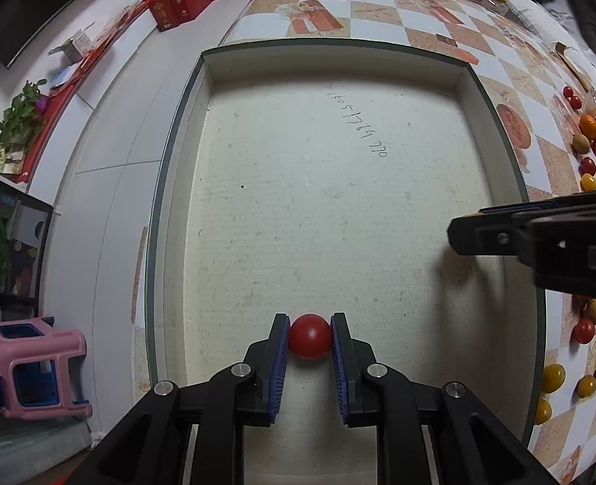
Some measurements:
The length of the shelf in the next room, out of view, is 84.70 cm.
1. If I'm looking through this camera, how far away is the surface at (196, 142) (cm)? Answer in a sentence.
The surface at (196, 142) sits about 15.7 centimetres away.
2. Going by depth from the camera, is the red cherry tomato at (310, 336) the nearer one relative to the shallow white box at (330, 171)? Reply YES or NO.
YES
3. From the red cherry tomato at (310, 336), how far is the shallow white box at (330, 171) (cm)? Tell me briefly.
Somewhere around 9.3 centimetres.
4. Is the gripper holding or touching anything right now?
Yes, a small, round red object that looks like a cherry tomato is between its fingers.
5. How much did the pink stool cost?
I can't tell the stool's price from a photo.
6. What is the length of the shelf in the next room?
84.70 cm
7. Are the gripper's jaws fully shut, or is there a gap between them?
Partly open, with a small gap.
8. Please determine whether the surface at (351, 65) is closer to the camera than the surface at (99, 216). Reply YES or NO.
YES
